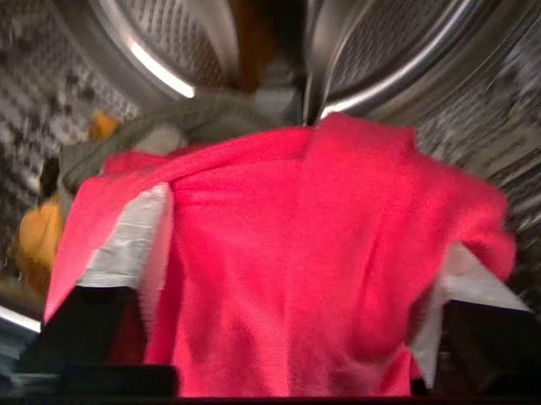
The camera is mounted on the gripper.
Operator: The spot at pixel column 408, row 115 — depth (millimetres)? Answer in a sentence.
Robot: The range from the camera to the spot at pixel column 408, row 115 is 458 mm.
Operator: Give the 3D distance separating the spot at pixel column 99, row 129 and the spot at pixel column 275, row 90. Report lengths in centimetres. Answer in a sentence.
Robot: The distance separating the spot at pixel column 99, row 129 and the spot at pixel column 275, row 90 is roughly 24.7 cm.
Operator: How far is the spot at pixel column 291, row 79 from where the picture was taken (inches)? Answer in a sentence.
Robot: The spot at pixel column 291, row 79 sits 20.7 in from the camera.
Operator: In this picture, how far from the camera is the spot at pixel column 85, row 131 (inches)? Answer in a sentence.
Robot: The spot at pixel column 85, row 131 has a depth from the camera of 16.3 in.
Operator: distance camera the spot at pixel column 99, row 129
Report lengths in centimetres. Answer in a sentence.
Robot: Relative to the camera, the spot at pixel column 99, row 129 sits at a depth of 43.5 cm.
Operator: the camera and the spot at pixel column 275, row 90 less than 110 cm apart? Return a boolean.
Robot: true
